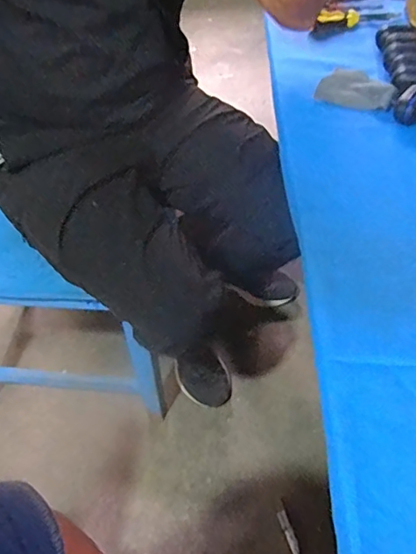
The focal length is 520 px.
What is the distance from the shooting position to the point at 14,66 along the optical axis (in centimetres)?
77.0

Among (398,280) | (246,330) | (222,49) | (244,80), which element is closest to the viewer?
(398,280)

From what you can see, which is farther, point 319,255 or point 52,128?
point 52,128

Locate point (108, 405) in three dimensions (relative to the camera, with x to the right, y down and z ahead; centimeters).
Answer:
(-22.0, 28.6, 115.2)

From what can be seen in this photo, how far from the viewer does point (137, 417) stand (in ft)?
3.72

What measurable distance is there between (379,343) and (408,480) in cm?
13.2

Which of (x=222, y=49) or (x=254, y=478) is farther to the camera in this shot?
(x=222, y=49)

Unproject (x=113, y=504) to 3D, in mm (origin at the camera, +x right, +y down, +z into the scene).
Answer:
(-188, 453, 1025)

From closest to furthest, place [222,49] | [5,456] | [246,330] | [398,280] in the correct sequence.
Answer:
[398,280] → [5,456] → [246,330] → [222,49]

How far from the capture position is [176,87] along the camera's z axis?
90.3 centimetres

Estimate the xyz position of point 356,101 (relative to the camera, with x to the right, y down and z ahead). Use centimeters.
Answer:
(21.2, -25.2, 74.9)

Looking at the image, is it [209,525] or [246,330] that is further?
[246,330]

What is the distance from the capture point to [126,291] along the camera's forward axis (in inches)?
29.72

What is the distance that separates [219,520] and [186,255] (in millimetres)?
548

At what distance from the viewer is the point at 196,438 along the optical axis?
1103mm

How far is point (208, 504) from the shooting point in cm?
100.8

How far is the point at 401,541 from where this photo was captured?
37.9 centimetres

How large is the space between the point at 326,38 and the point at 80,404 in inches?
34.65

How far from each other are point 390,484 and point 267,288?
88.2 centimetres

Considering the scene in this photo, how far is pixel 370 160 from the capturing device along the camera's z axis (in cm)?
67.6

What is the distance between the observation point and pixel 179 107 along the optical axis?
88.4 cm

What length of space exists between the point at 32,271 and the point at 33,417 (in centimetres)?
42.6

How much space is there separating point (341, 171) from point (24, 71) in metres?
0.47
